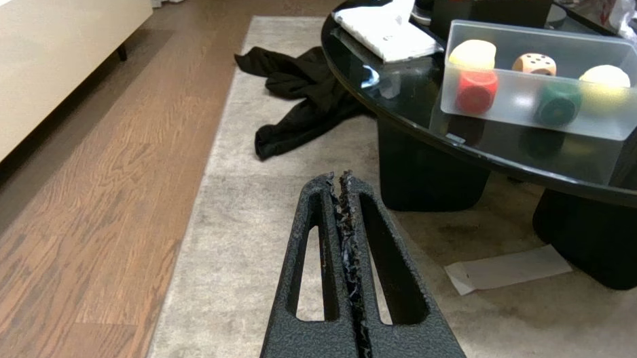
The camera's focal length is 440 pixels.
| less depth (the point at [378, 89] vs the point at [231, 206]) | the point at [378, 89] |
| the point at [163, 41] depth (from camera) | 193 centimeters |
| the point at [563, 181] camera distance | 54 centimeters |
